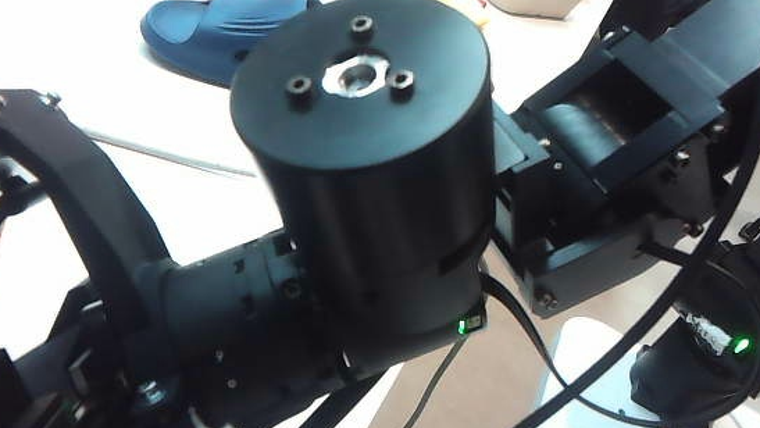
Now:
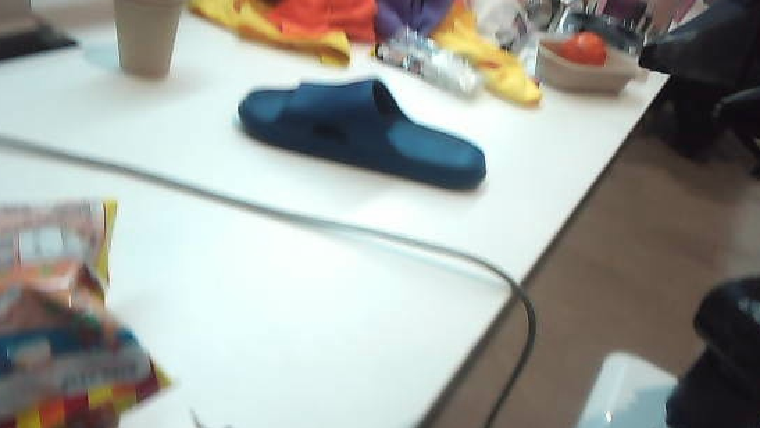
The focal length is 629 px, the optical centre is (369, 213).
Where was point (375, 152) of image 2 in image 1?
hidden
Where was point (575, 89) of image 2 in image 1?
[522, 12]
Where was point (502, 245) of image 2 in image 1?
hidden
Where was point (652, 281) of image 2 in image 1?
hidden
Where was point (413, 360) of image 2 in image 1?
hidden
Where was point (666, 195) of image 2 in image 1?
hidden
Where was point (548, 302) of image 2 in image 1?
hidden
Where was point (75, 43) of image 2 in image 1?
out of view
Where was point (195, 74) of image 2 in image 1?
out of view
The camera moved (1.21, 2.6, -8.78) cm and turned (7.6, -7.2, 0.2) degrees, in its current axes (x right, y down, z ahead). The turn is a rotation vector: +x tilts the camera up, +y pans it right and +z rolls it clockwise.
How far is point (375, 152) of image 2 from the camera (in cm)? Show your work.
In image 1: hidden, so can't triangulate
Estimated depth ≈ 66.4 cm
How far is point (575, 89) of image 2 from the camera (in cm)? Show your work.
In image 1: (522, 12)
Lens distortion: small
Without the rotation = (522, 12) rotated by (-7.6, 7.2, -0.2) degrees = (602, 94)
Shift in x = 602 - 575 = 27 px
Pixels from centre = 602 - 369 = 233 px
Depth = (focal length * move right - pixels from centre * move ahead) / shift = (629 * 1.21 - 233 * (-8.78)) / 27 = (761.09 - (-2045.74)) / 27 = 2806.83 / 27 = 104.0 cm
